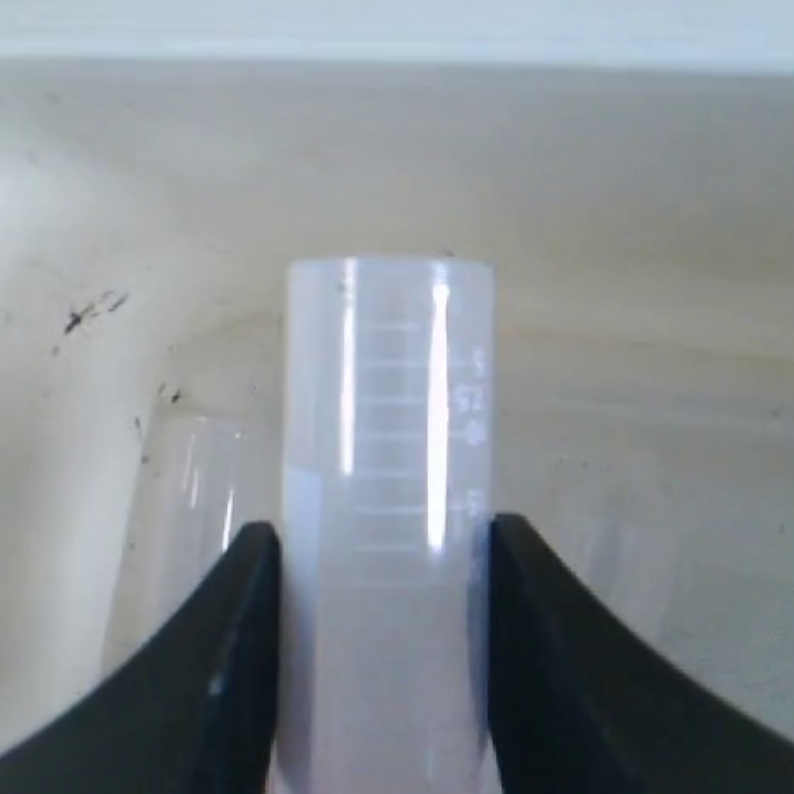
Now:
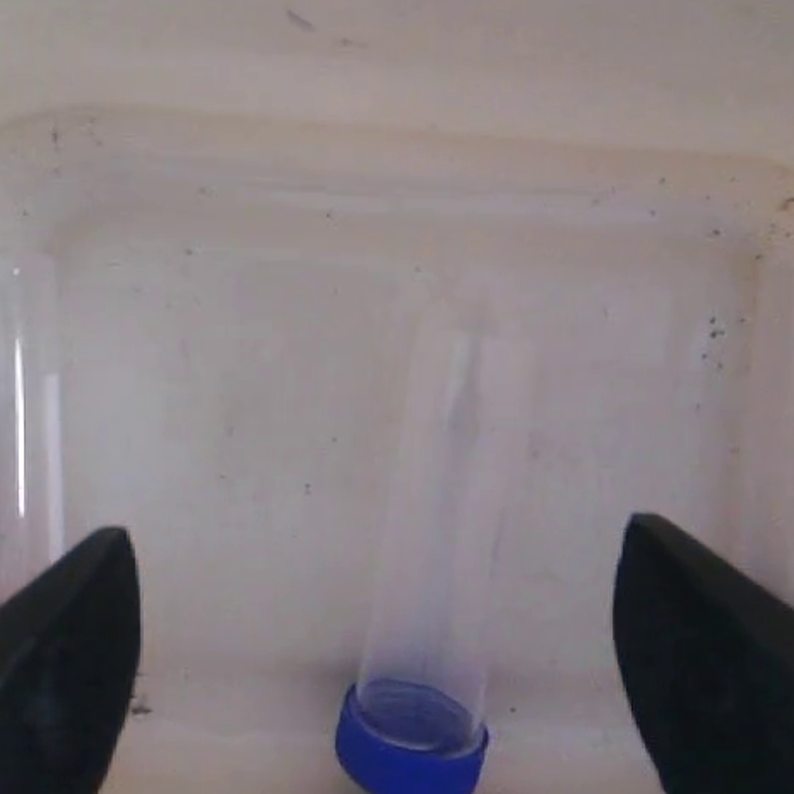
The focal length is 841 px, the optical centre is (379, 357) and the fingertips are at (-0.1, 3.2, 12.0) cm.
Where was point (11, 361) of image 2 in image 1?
[224, 510]
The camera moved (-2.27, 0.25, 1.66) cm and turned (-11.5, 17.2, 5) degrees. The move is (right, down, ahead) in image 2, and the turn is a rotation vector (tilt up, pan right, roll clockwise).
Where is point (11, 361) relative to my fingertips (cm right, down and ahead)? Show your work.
In image 1: (224, 510)
Lens distortion: small
Without the rotation = (224, 510) rotated by (11.5, -17.2, -5) degrees = (-48, 371)
Disparity in x = -48 - 11 = -59 px
Pixels from centre = -48 - 379 = -427 px
Depth = (focal length * move right - pixels from centre * move ahead) / disparity = (841 * (-2.27) - (-427) * 1.66) / (-59) = (-1909.07 - (-708.82)) / (-59) = -1200.25 / (-59) = 20.3 cm
Right of the camera = (x - centre x) * depth / focal length = (11 - 379) * 20.3 / 841 = -8.9 cm
Down from the camera = (y - centre y) * depth / focal length = (361 - 357) * 20.3 / 841 = 0.1 cm
From the fingertips = (right, down, depth) - fingertips = (-8.9, 0.1, 20.3) - (-0.1, 3.2, 12.0) = (-8.8, -3.1, 8.3) cm
Between the fingers? no
